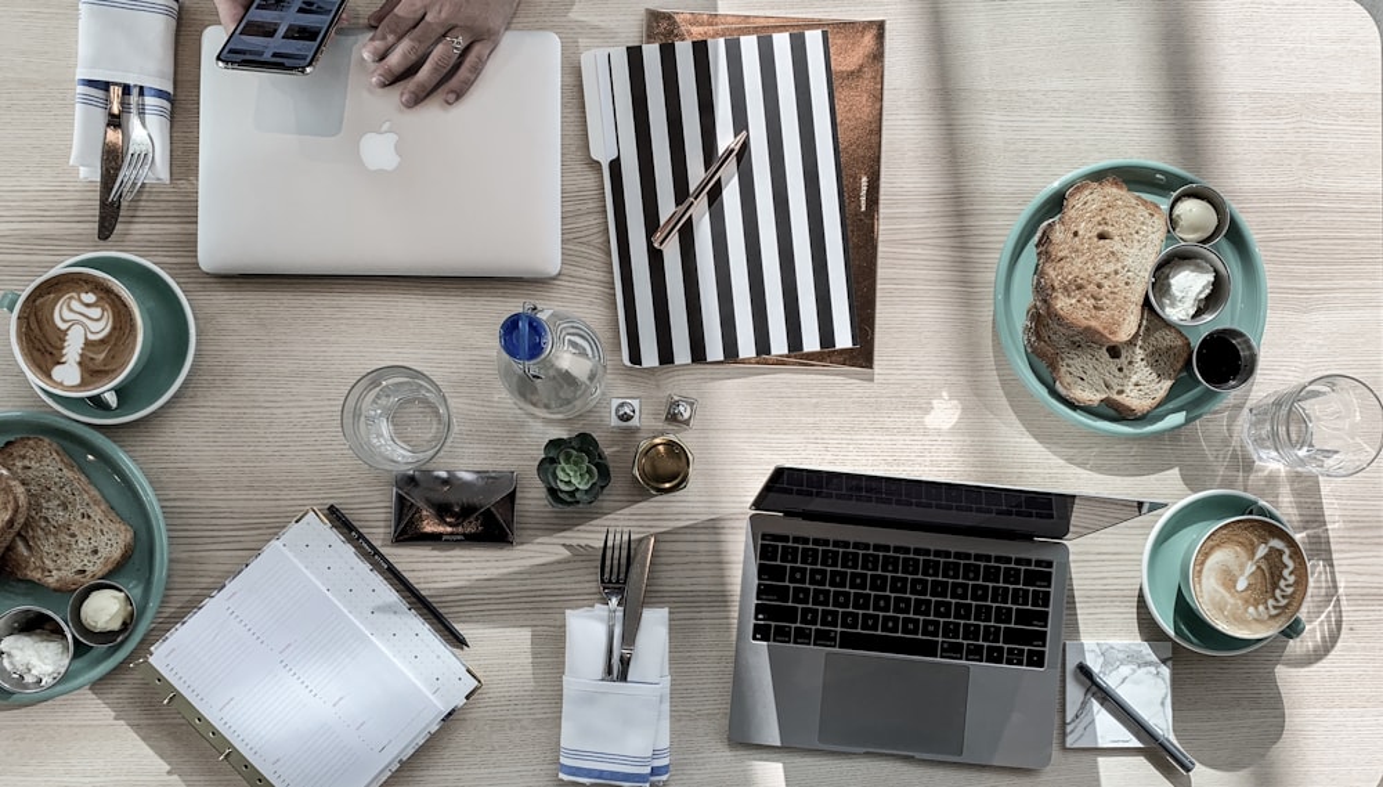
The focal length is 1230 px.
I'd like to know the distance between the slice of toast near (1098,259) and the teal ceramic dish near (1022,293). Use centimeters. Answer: 7.5
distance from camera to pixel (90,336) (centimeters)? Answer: 105.3
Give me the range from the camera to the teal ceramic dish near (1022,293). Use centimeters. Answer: 113.2
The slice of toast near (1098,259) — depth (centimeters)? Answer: 108.9
